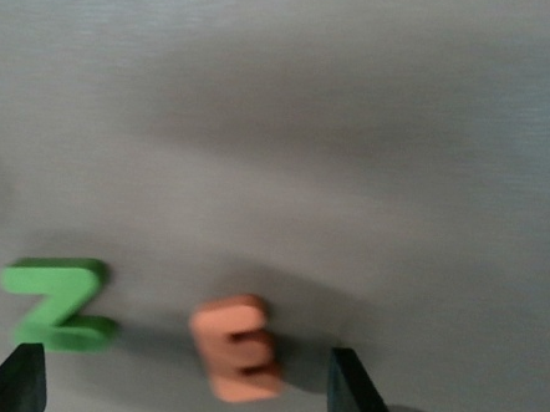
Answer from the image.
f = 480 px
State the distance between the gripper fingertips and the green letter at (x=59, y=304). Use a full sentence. The distance from the fingertips to the green letter at (x=59, y=304) is 5.0 cm.
